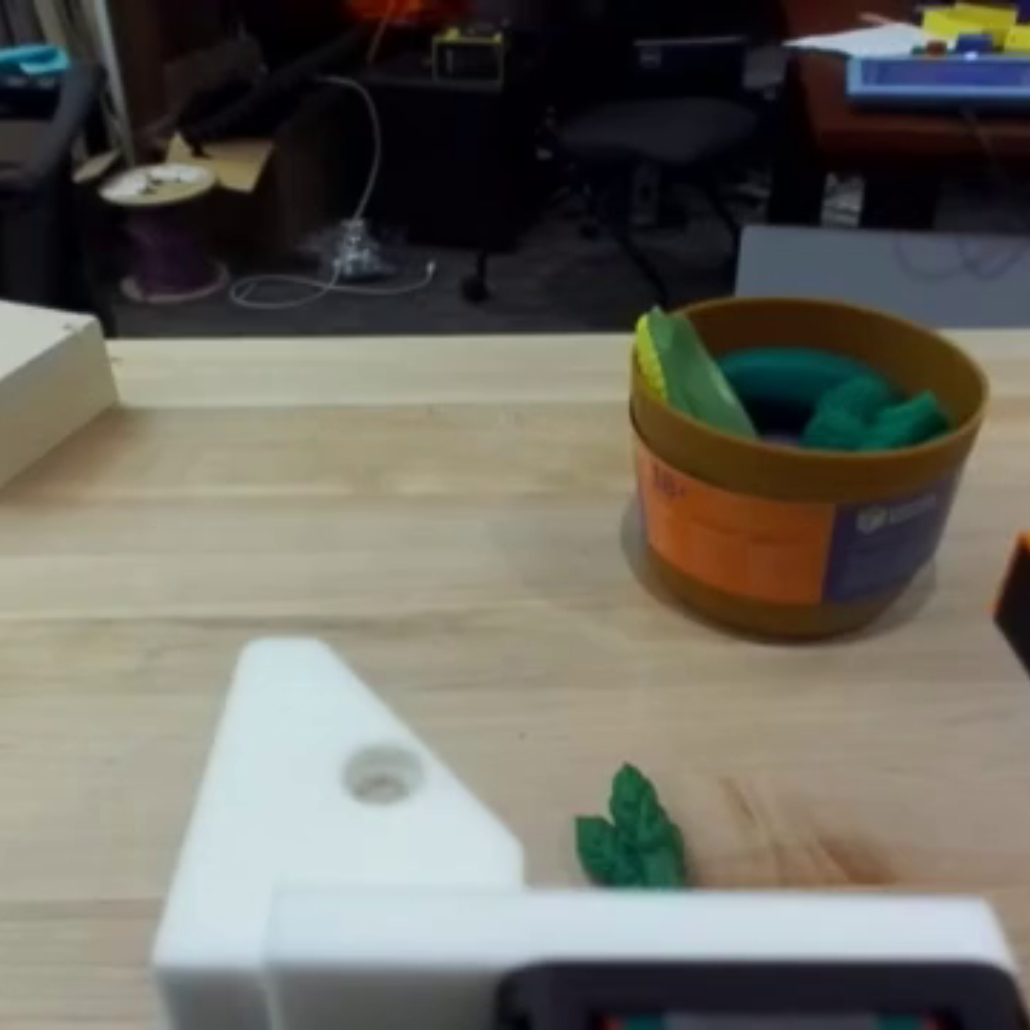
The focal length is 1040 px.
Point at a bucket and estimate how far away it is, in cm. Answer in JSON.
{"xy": [793, 530], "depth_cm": 38.8}
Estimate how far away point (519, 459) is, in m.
0.550
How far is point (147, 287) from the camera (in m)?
2.939
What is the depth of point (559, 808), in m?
0.364
